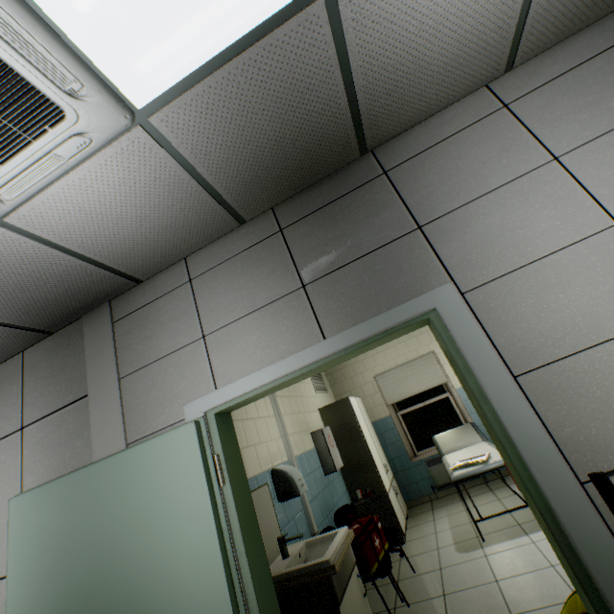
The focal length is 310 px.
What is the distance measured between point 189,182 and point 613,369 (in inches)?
94.8

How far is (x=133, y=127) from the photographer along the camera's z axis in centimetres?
150

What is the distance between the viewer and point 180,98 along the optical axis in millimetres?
1448

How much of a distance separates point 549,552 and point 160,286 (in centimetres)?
433

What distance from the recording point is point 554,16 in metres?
1.75

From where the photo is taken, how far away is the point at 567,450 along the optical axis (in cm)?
139

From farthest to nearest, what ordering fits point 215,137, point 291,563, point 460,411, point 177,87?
point 460,411 > point 291,563 > point 215,137 > point 177,87

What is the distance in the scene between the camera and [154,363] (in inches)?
89.8

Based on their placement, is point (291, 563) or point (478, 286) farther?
point (291, 563)

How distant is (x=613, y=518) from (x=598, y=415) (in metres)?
0.41

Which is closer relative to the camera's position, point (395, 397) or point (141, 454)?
point (141, 454)

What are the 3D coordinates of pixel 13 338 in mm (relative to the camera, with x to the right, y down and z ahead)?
(-2465, 262, 2582)

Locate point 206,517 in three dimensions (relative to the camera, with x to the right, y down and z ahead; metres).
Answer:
(-0.56, 1.18, 1.73)

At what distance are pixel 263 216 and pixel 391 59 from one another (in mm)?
1218

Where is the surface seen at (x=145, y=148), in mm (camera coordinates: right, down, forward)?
(-839, -824, 1593)

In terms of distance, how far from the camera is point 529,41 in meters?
1.83

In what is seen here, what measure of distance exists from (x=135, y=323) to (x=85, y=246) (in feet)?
2.29

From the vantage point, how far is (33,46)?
110 cm

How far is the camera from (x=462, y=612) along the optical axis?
2.61 m

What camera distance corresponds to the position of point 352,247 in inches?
79.1

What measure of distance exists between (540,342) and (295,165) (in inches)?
68.4

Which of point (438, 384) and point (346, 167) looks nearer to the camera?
point (346, 167)

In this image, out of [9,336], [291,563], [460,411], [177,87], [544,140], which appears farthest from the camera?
[460,411]
